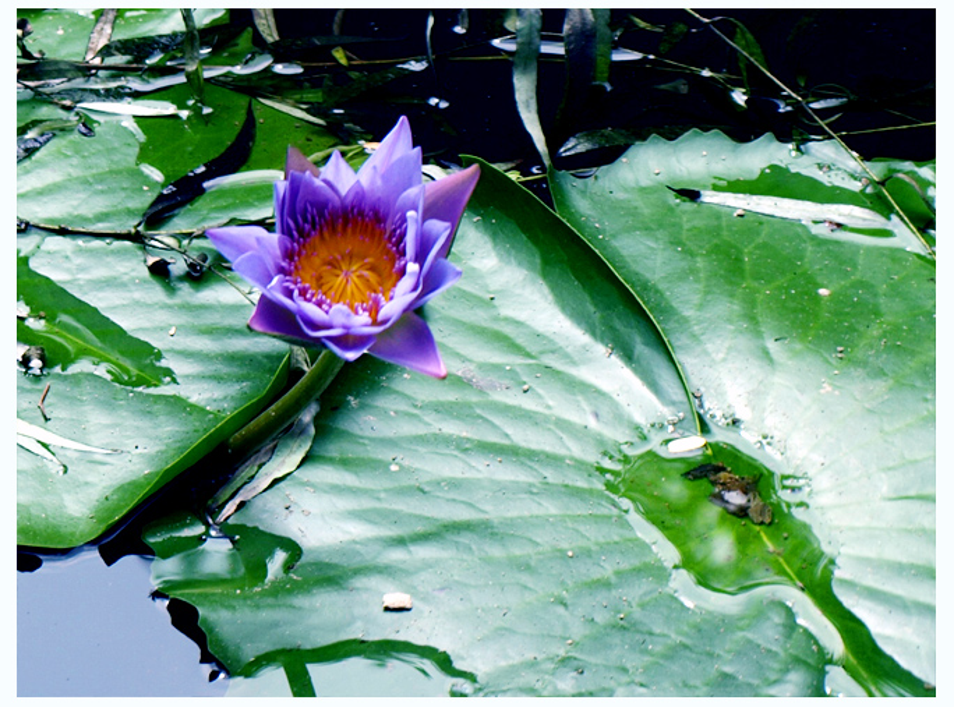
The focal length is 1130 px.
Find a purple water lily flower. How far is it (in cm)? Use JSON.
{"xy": [354, 254], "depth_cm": 46.4}
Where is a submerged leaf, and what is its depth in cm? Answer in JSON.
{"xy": [276, 462], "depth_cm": 48.1}
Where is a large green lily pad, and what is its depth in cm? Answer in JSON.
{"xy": [520, 512], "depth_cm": 46.5}
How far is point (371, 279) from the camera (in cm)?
45.9
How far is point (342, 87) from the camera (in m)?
0.655
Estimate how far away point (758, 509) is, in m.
0.461
